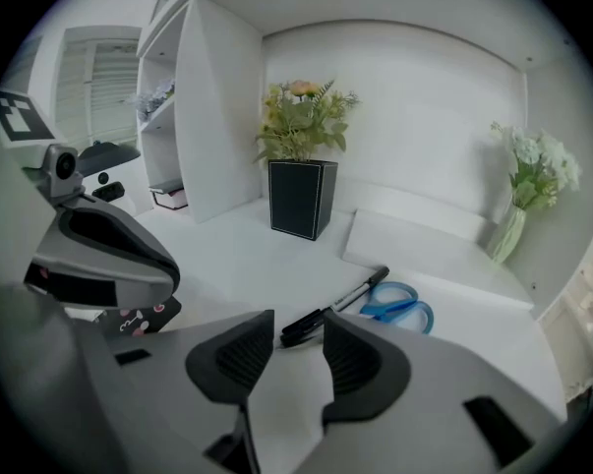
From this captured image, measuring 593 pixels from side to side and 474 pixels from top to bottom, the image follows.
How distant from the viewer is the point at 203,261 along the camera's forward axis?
0.187m

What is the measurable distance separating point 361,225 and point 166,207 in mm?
497

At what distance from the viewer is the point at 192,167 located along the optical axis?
0.783 ft

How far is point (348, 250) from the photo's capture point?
19.3cm

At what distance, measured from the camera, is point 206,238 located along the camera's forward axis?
0.776ft

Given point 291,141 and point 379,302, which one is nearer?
point 379,302

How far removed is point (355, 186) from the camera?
32.9cm

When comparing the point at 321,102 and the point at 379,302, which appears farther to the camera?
the point at 321,102

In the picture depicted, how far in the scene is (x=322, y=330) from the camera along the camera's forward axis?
0.113m

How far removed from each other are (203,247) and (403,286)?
0.931 feet

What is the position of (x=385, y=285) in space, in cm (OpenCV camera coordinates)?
(10.2, 5.5, 15.0)

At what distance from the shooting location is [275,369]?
0.283ft

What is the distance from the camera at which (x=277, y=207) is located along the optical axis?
0.239 m

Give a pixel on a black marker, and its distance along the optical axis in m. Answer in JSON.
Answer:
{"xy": [335, 306], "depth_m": 0.130}

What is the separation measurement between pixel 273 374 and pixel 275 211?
8.46 inches

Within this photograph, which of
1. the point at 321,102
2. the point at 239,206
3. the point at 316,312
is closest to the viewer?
the point at 316,312

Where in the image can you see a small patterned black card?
[144,318]

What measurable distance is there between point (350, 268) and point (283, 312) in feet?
0.333

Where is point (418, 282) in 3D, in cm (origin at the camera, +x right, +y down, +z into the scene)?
(15.8, 5.9, 15.5)
